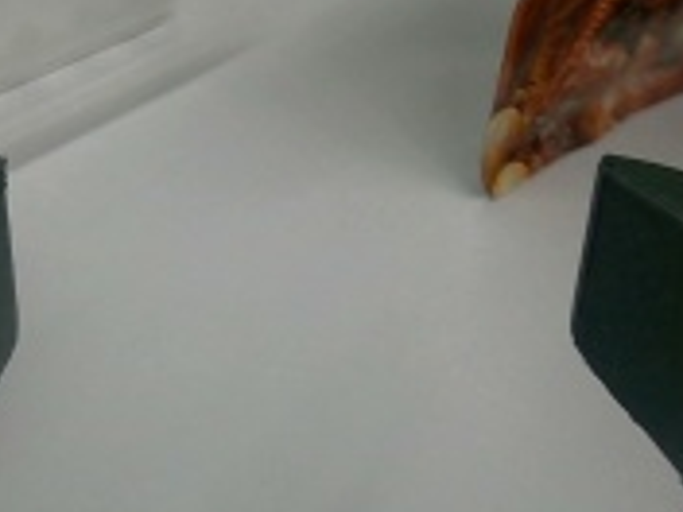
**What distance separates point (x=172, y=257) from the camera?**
22.0 cm.

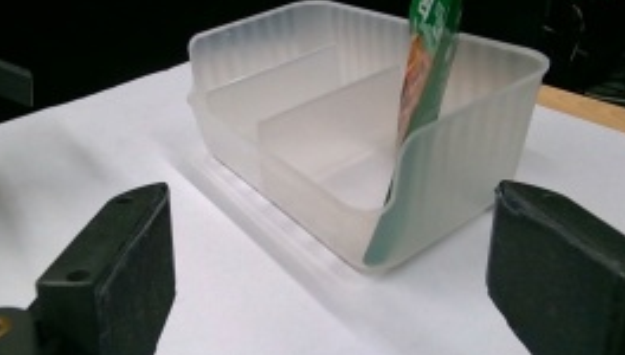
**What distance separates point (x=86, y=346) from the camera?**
6.5 cm.

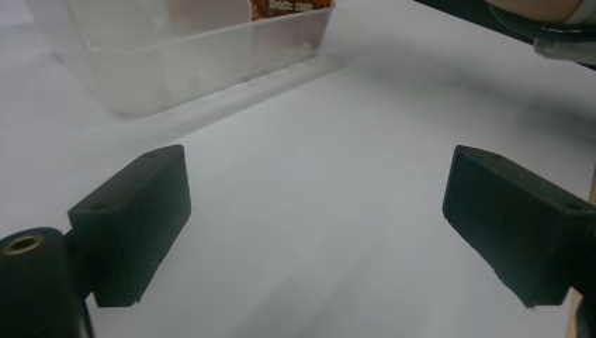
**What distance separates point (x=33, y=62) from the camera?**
23.6 cm.

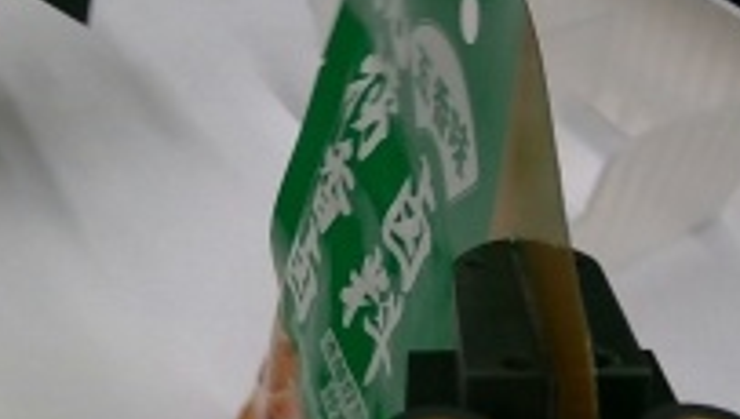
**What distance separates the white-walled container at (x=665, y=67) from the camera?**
39.6 cm.

